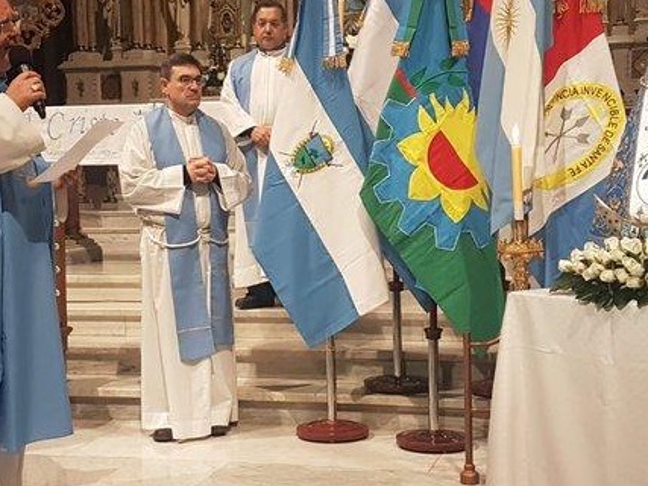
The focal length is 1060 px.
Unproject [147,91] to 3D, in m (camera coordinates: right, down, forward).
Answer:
(-1.74, -1.49, 10.39)

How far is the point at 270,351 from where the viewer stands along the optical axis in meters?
5.94

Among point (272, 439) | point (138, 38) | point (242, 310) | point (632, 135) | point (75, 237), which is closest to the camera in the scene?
point (632, 135)

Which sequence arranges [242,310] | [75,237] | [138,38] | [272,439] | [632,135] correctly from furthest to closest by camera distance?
[138,38], [75,237], [242,310], [272,439], [632,135]

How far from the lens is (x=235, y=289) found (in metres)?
6.90

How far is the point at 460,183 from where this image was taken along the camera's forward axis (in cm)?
428

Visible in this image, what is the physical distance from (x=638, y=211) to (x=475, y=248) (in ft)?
4.27

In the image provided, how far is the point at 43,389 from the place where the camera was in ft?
11.7

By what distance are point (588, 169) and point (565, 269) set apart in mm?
1371

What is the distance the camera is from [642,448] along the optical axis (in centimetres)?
280

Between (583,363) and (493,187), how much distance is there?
1.17 m

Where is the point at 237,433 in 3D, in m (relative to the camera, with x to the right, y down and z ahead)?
(-0.43, 0.94, 5.22)

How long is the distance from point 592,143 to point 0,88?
2.28m

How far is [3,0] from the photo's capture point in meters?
3.59

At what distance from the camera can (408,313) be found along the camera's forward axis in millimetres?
6162

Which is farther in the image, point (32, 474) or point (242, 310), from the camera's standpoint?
point (242, 310)

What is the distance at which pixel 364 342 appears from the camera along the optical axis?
19.7 ft

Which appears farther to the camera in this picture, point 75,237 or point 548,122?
point 75,237

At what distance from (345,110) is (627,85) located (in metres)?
4.59

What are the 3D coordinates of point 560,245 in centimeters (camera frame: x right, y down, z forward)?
(96, 1, 426)

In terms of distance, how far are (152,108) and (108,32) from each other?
533 centimetres

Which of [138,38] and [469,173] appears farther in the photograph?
[138,38]

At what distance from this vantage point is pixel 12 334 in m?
3.51
